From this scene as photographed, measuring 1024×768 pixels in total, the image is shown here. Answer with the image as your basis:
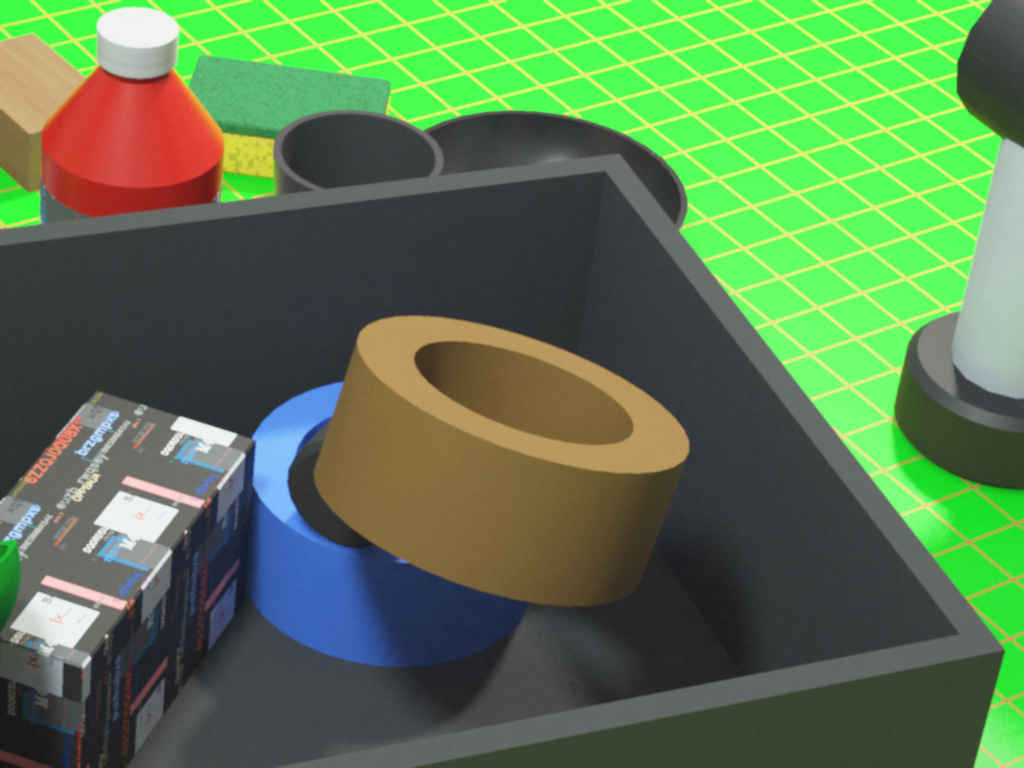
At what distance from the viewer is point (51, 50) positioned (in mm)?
1356

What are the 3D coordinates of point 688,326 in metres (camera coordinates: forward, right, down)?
(1.100, 0.064, -0.021)

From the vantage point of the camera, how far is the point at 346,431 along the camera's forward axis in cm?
96.9

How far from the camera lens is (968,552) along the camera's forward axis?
3.867 ft

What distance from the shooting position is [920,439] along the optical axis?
4.002ft

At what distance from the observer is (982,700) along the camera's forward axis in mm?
953

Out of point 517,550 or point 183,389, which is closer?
point 517,550

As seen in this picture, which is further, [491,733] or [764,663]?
[764,663]

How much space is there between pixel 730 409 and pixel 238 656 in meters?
0.196

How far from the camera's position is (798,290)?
1318 millimetres

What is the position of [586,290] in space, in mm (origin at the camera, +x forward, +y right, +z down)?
(1181, 29, -37)

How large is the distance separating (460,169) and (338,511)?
1.279 ft

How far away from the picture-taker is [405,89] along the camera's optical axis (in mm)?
1421

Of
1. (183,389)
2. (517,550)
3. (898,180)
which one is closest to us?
(517,550)

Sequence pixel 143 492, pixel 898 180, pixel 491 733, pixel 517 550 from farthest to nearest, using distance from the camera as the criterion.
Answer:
pixel 898 180 → pixel 143 492 → pixel 517 550 → pixel 491 733

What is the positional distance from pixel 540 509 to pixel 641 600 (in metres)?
0.195

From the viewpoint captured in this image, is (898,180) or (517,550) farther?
(898,180)

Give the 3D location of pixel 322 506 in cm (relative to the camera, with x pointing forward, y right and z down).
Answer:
(104.9, -6.6, 4.3)

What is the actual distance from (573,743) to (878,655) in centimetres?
10.7

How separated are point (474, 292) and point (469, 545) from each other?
23.1cm

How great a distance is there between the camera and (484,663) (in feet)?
3.573

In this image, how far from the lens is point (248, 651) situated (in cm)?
108.0

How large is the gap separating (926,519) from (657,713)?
1.049ft
